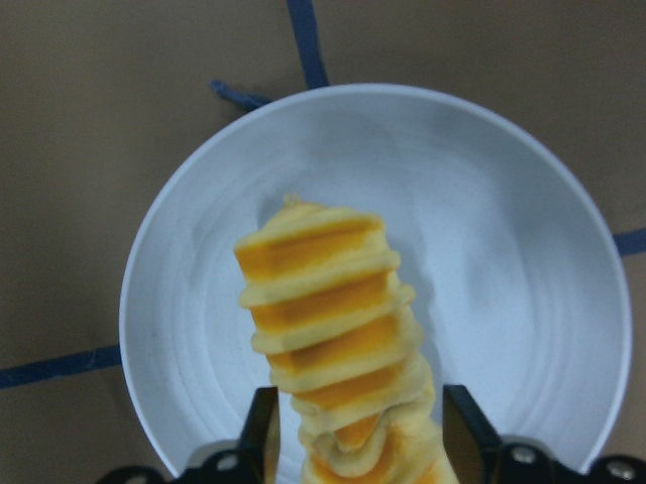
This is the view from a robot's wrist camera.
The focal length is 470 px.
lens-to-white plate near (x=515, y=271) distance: 20.7 centimetres
